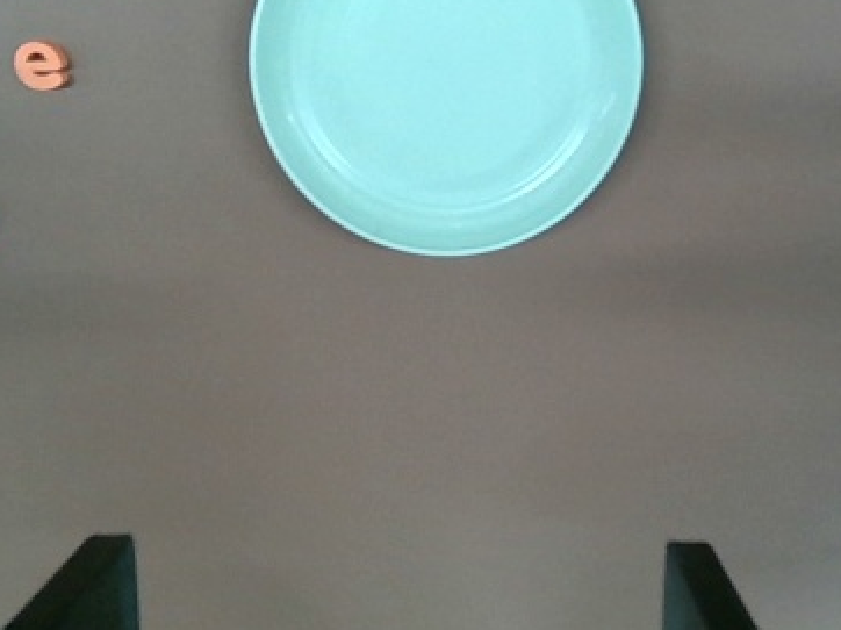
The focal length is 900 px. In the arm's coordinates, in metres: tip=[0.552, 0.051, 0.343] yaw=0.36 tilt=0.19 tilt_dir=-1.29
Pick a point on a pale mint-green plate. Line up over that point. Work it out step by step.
Pale mint-green plate: pixel (449, 38)
Spot straight below the gripper: (450, 153)
Error right in the image ≈ 0.001 m
Error up in the image ≈ 0.062 m
Image right, in the arm's axes = (cos(yaw), sin(yaw)) = (cos(0.36), sin(0.36)) = (0.936, 0.352)
Image up, in the arm's axes = (-sin(yaw), cos(yaw)) = (-0.352, 0.936)
Move = error right · image right + error up · image up = 0.001 · (0.936, 0.352) + 0.062 · (-0.352, 0.936) = (-0.021, 0.058) m
Target = tip + move = (0.552, 0.051) + (-0.021, 0.058) = (0.531, 0.109) m
Length of the move = √((-0.021)² + 0.058²) = 0.062 m
Lined up before the move (within 0.02 m)? 0.062 ≥ 0.02, so no
